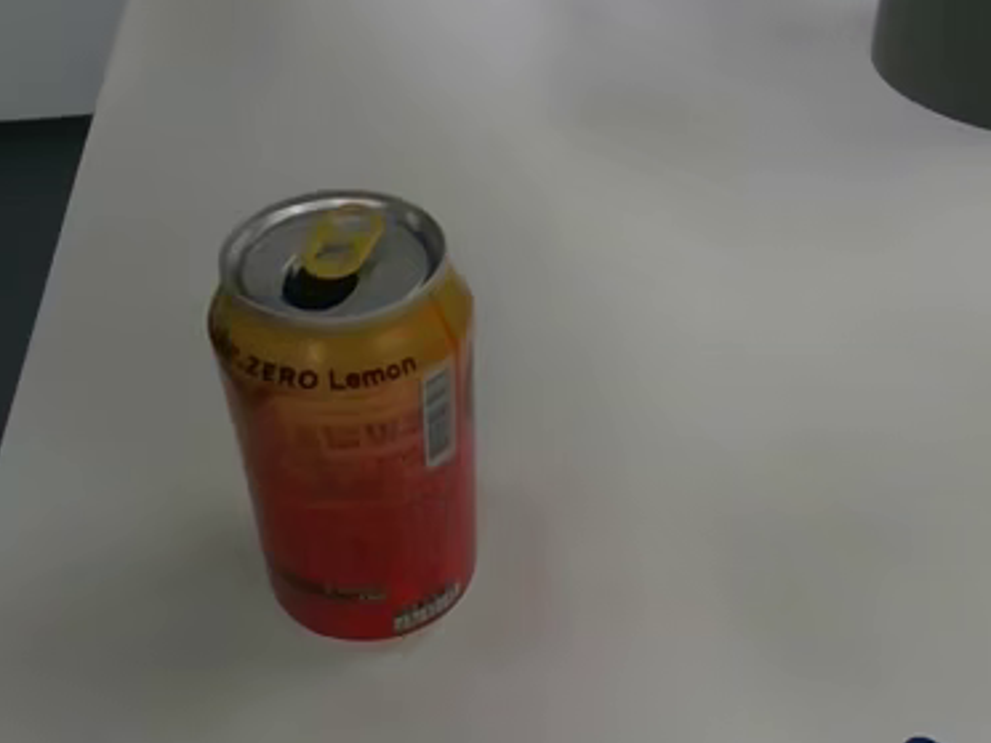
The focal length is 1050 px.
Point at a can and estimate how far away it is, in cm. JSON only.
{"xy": [344, 363], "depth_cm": 23.9}
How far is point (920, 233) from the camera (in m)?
0.489
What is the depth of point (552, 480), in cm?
36.8
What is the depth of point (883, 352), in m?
0.427
